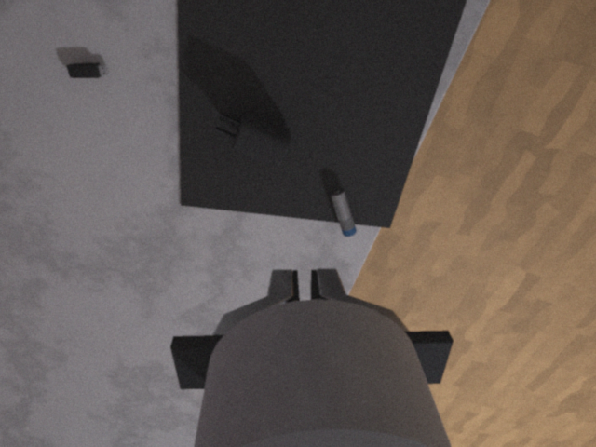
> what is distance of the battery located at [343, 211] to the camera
In this image, the depth of the battery located at [343, 211] is roughly 37.8 centimetres.
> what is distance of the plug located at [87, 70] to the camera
In this image, the depth of the plug located at [87, 70] is roughly 30.6 centimetres.
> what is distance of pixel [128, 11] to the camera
In this image, the depth of pixel [128, 11] is roughly 29.2 centimetres.
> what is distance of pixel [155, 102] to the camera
In this image, the depth of pixel [155, 102] is roughly 33.0 centimetres.
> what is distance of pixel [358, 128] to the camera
In this image, the depth of pixel [358, 128] is roughly 34.8 centimetres.
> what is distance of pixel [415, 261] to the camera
In this image, the depth of pixel [415, 261] is roughly 126.2 centimetres.
